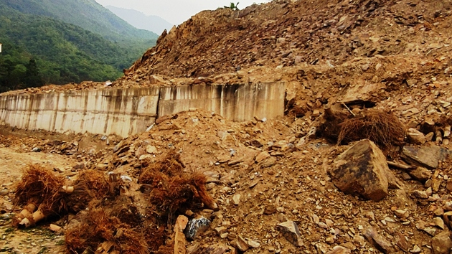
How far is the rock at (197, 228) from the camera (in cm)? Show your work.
Edge pixels: (185, 237), (209, 219)
Physical span ~ 38.3 cm
Apparent span = sqrt((209 - 185)**2 + (237 - 219)**2) = 30 px
Focal length ~ 400 px
Depth = focal length * physical span / apparent span = 400 * 38.3 / 30 = 510.7 cm
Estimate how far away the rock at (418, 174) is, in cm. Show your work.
Edge pixels: (410, 170), (429, 178)
Physical span ~ 24.9 cm
Apparent span = sqrt((429 - 410)**2 + (178 - 170)**2) = 21 px
Depth = focal length * physical span / apparent span = 400 * 24.9 / 21 = 474.3 cm
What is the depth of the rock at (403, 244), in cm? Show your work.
Edge pixels: (396, 236), (408, 249)
Physical span ~ 17.9 cm
Apparent span = sqrt((408 - 396)**2 + (249 - 236)**2) = 18 px
Depth = focal length * physical span / apparent span = 400 * 17.9 / 18 = 397.8 cm
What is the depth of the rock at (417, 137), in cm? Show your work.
Edge pixels: (406, 136), (425, 136)
Physical span ~ 24.4 cm
Apparent span = 425 - 406 = 19 px
Depth = focal length * physical span / apparent span = 400 * 24.4 / 19 = 513.7 cm
